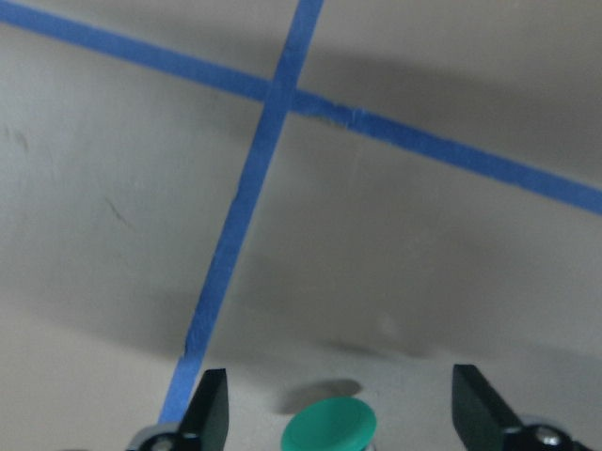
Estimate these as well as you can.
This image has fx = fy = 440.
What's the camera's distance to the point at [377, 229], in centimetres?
18.3 cm
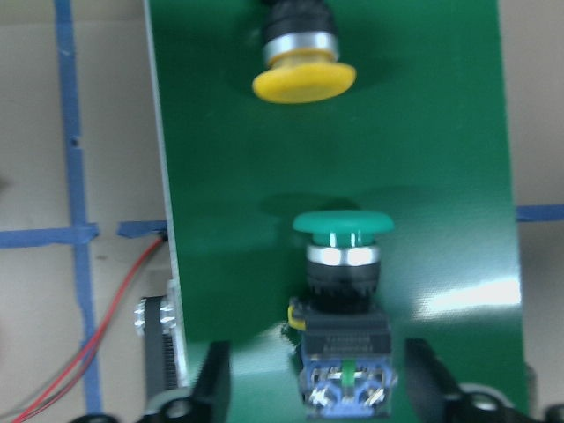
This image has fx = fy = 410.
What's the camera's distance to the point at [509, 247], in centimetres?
17.6 cm
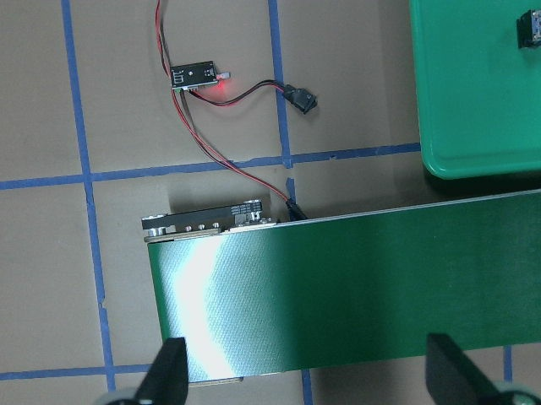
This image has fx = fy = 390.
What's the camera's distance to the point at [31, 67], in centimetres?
46.3 cm
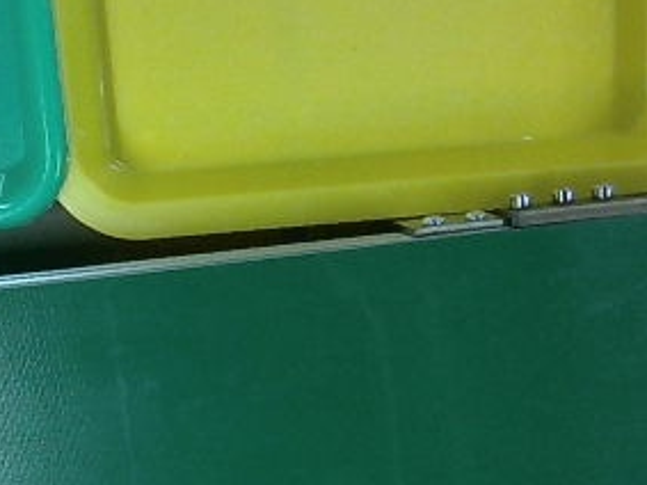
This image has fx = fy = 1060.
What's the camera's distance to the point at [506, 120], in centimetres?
44.3 cm
